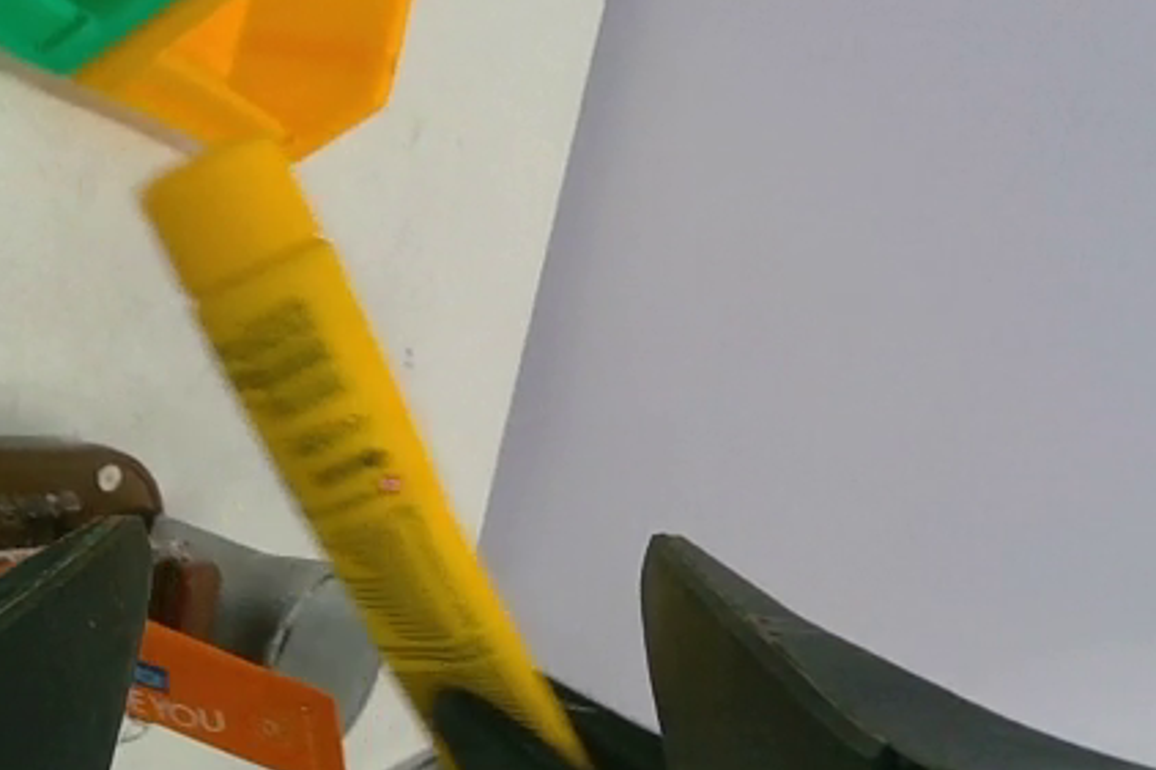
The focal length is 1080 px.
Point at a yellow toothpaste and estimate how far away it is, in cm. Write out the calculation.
Position in the image: (283, 319)
Edges: (203, 158), (468, 690)
Span in pixels = sqrt((468 - 203)^2 + (690 - 158)^2) = 594 px
Real span ≈ 11.0 cm
Depth = focal length * real span / span in pixels = 1080 * 11.0 / 594 = 20.0 cm
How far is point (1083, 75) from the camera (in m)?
0.712
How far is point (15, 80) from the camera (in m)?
0.384
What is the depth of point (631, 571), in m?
0.847
